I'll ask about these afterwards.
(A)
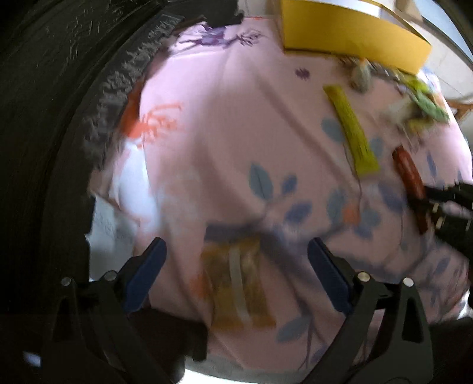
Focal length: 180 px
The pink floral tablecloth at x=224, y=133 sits 23 centimetres from the camera.
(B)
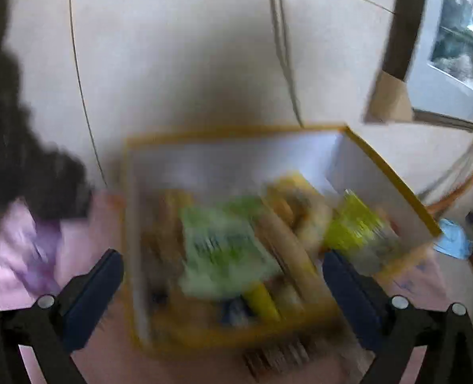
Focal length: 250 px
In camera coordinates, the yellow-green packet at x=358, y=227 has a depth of 26 centimetres.
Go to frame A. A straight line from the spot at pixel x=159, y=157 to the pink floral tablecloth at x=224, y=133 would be 9 centimetres long.
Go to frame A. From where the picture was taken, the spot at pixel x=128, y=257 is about 20 centimetres away.
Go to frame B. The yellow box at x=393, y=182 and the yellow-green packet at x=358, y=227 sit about 8 centimetres from each other.
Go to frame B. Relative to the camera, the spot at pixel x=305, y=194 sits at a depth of 33 centimetres.
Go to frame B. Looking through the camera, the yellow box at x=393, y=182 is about 27 centimetres away.
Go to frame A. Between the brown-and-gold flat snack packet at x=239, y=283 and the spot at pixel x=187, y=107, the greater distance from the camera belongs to the spot at pixel x=187, y=107.
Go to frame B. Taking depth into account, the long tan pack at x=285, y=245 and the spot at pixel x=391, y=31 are 37 centimetres apart.
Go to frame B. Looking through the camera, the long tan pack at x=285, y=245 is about 25 centimetres away.
